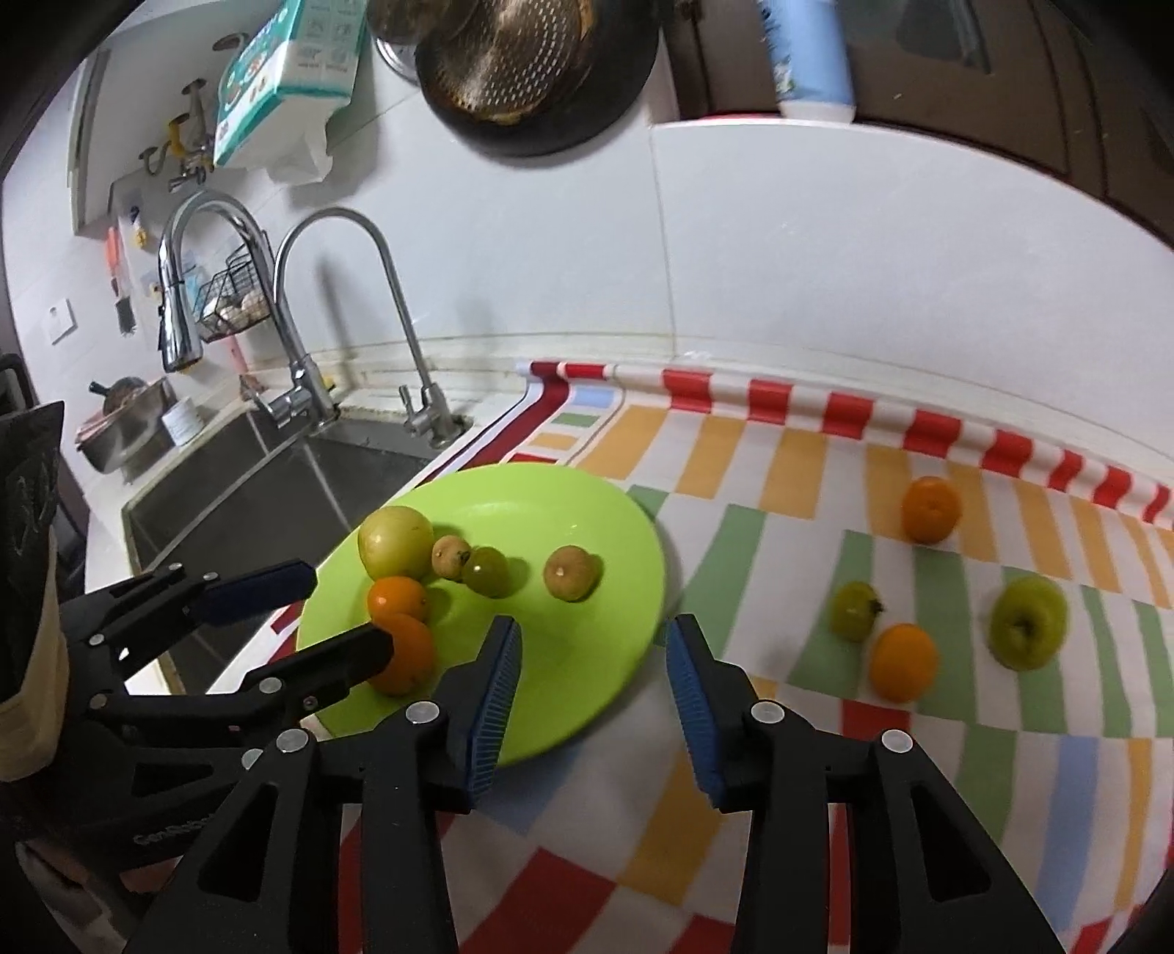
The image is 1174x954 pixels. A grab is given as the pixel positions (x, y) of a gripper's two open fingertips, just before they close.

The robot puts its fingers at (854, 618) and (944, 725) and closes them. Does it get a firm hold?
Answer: No

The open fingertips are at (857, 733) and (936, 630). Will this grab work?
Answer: Yes

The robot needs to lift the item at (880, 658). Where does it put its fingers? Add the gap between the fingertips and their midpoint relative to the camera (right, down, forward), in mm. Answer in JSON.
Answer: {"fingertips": [[850, 720], [937, 636]], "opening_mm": 70, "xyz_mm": [142, 79, 164]}

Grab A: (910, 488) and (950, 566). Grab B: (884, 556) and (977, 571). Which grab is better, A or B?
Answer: A

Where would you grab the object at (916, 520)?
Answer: [[865, 506], [983, 542]]

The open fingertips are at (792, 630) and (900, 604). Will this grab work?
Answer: Yes

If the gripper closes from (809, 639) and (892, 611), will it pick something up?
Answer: Yes

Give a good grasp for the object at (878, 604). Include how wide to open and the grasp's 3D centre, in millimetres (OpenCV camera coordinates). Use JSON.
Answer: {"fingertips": [[798, 636], [897, 607]], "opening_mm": 61, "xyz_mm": [129, 58, 194]}

